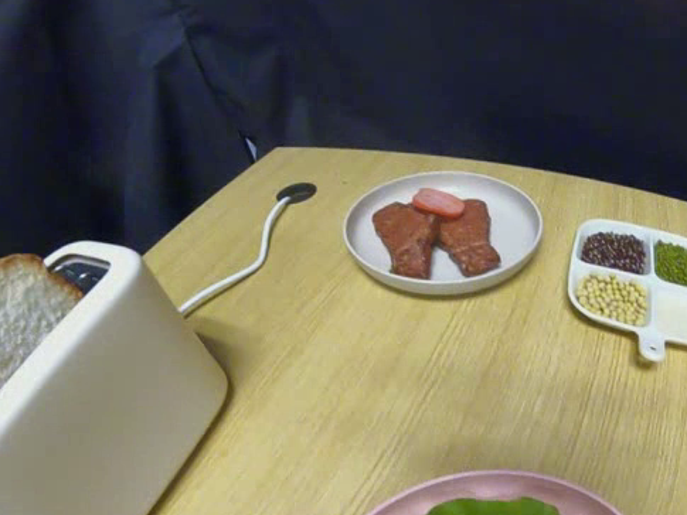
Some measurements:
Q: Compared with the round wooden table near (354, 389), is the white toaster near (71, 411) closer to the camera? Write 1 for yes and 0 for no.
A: 1
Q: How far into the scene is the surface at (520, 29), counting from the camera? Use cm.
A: 55.1
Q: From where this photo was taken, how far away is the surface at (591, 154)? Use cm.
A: 61.3
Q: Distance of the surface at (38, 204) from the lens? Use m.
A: 0.758
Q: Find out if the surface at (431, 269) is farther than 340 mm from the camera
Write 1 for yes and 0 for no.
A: 1
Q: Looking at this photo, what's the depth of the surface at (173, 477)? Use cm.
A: 28.9
